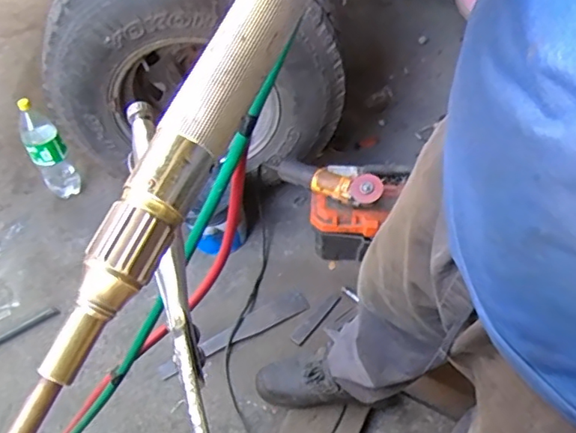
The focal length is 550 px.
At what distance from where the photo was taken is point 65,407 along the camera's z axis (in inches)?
51.90

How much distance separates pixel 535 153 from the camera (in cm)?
29.8

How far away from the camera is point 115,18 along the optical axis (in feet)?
3.749

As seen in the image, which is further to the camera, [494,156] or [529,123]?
[494,156]

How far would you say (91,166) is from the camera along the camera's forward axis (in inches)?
66.01

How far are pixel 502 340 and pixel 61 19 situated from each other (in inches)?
42.81

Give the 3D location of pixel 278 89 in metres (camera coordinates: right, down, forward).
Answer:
(-0.026, -0.326, 1.416)

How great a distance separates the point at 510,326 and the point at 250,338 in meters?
0.979

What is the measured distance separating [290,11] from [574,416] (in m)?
0.414

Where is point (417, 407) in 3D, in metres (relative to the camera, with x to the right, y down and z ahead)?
(0.298, 0.440, 1.263)

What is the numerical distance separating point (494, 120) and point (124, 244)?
0.764 ft

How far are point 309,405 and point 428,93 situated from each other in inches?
48.42

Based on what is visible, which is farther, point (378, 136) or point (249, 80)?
point (378, 136)

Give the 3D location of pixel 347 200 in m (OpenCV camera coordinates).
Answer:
(0.144, -0.039, 1.350)

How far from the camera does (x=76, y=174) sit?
1.662 m

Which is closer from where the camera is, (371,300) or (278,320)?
(371,300)

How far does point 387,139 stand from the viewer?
72.92 inches

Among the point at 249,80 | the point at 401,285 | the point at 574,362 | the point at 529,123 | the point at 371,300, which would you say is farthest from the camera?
the point at 371,300

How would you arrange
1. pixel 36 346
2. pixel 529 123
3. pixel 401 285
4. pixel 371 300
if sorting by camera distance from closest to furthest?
pixel 529 123
pixel 401 285
pixel 371 300
pixel 36 346

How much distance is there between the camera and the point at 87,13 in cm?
114.5

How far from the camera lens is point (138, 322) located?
1.412 meters

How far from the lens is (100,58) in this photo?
3.992 ft

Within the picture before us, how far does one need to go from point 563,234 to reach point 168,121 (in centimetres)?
22.3
